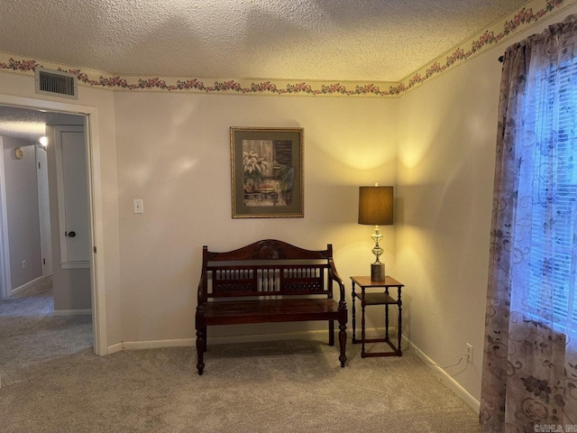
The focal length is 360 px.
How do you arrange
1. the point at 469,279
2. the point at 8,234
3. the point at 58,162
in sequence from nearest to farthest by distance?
the point at 469,279 → the point at 58,162 → the point at 8,234

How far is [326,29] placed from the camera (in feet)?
6.96

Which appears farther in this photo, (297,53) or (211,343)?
(211,343)

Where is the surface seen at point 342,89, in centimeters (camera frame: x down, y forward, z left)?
(-113, 320, -48)

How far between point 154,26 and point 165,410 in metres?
2.32

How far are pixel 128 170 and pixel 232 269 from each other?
47.8 inches

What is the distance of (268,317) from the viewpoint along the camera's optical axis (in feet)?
8.92

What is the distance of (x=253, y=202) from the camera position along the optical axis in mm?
3180

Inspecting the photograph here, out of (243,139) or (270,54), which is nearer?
(270,54)

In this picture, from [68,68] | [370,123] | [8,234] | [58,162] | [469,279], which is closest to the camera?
[469,279]

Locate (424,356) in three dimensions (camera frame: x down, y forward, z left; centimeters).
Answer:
(112, 285, -108)

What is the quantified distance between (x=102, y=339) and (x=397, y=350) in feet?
8.09

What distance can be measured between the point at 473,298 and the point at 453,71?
150cm

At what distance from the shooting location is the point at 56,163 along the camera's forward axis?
13.2 ft

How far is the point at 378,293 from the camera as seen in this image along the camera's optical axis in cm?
322

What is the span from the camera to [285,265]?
123 inches

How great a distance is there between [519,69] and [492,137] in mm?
437

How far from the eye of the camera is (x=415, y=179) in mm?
2973

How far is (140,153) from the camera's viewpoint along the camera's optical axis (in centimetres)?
305

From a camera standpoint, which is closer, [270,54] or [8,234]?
[270,54]

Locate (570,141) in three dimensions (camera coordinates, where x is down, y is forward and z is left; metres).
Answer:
(-0.32, 1.54, -1.21)

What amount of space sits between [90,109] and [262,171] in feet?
4.82

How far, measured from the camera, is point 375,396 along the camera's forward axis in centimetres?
237
